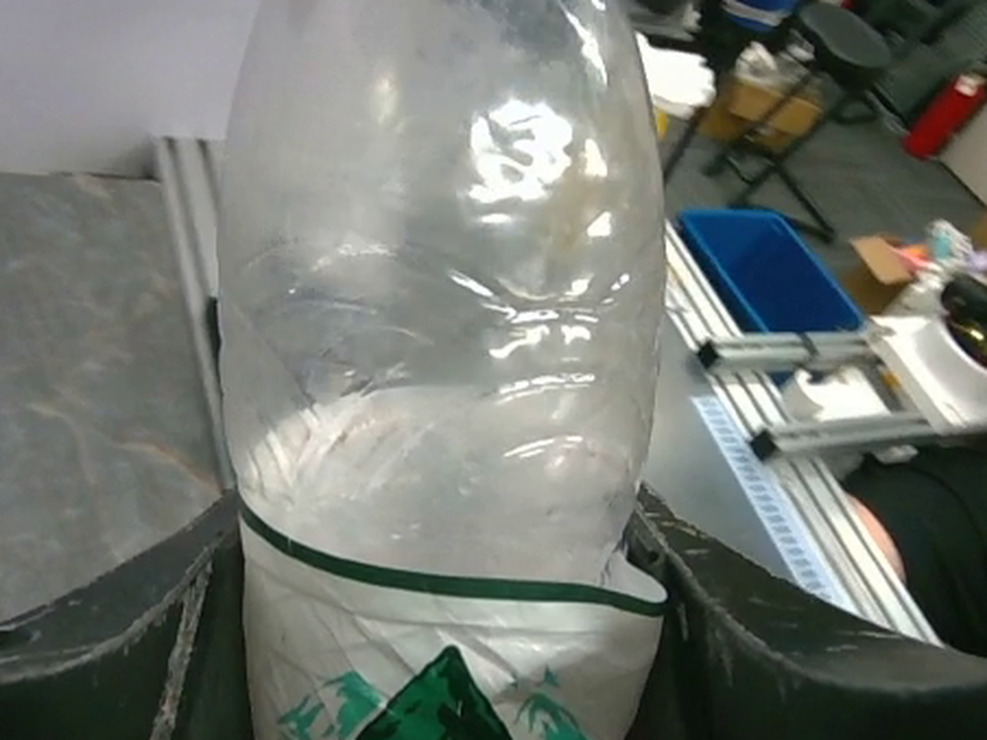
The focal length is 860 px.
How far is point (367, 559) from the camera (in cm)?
8.8
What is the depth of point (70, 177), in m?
0.730
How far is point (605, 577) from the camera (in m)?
0.095
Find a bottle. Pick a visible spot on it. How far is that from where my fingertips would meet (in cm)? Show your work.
Where the fingertips would meet: pixel (442, 468), depth ≈ 14.9 cm
Bottle: pixel (442, 204), depth ≈ 9.1 cm
Ahead = object depth − fingertip depth = 9.1 − 14.9 = -5.8 cm
Right of the fingertips ≈ 0.1 cm
Down from the fingertips ≈ -3.5 cm
Straight-line distance = √(ahead² + right² + down²) = √((-5.8)² + 0.1² + (-3.5)²) = 6.8 cm
